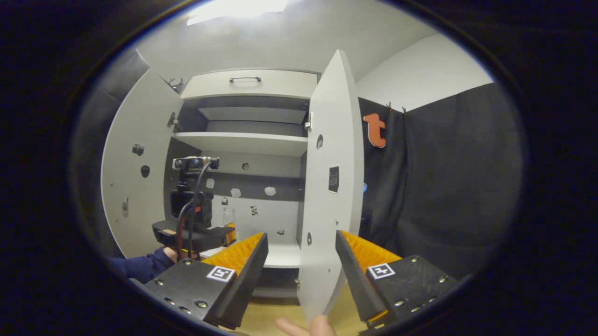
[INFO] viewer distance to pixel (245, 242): 12 centimetres
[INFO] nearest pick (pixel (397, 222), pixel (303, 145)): pixel (303, 145)
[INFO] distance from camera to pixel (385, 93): 134 centimetres
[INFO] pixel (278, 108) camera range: 52 centimetres
